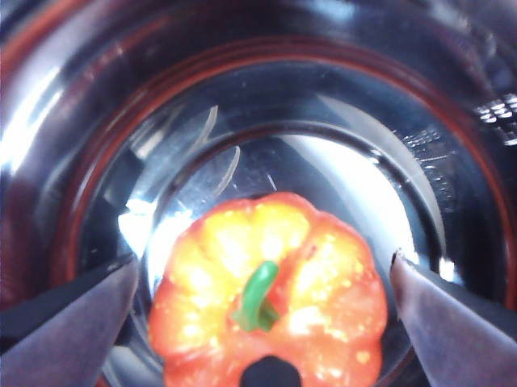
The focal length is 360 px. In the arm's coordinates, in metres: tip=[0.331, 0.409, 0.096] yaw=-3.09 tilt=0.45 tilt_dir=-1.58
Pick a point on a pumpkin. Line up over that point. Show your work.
Pumpkin: pixel (275, 298)
Going straight down, the gripper lands at: (264, 262)
Offset right in the picture ≈ 0.002 m
Offset up in the picture ≈ -0.006 m
Picture right, in the arm's axes = (cos(yaw), sin(yaw)) = (cos(-3.09), sin(-3.09)) = (-0.999, -0.052)
Picture up, in the arm's axes = (-sin(yaw), cos(yaw)) = (0.052, -0.999)
Move = offset right × picture right + offset up × picture up = 0.002 × (-0.999, -0.052) + (-0.006) × (0.052, -0.999) = (-0.002, 0.006) m
Goal = tip + move = (0.331, 0.409) + (-0.002, 0.006) = (0.329, 0.415) m
Length of the move = √((-0.002)² + 0.006²) = 0.006 m
Lined up already (within 0.02 m)? 0.006 < 0.02, so yes
